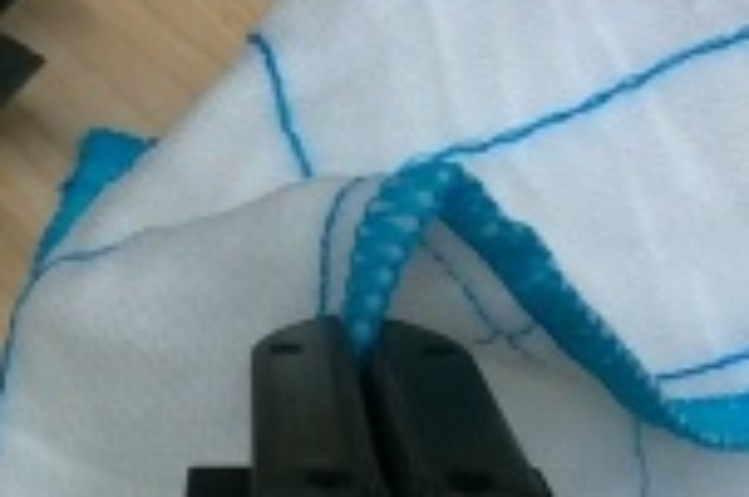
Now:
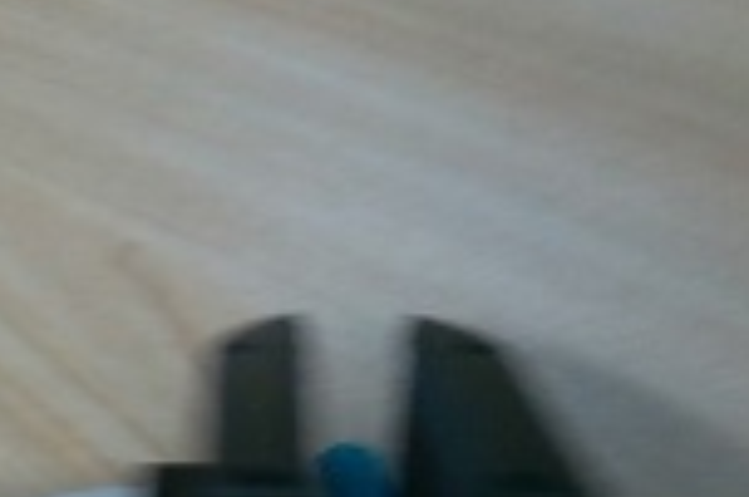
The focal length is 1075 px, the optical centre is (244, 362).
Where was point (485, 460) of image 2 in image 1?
on the gripper
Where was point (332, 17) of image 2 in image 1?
out of view
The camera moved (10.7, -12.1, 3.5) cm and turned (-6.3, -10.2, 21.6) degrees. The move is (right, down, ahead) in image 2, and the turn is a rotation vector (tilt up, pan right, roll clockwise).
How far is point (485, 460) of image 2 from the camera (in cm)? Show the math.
Same point in image 1: it moves with the camera, so can't triangulate
Estimated depth ≈ 8.0 cm
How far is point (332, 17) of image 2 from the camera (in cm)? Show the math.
Same point in image 1: out of view, so can't triangulate
Estimated depth ≈ 14.2 cm
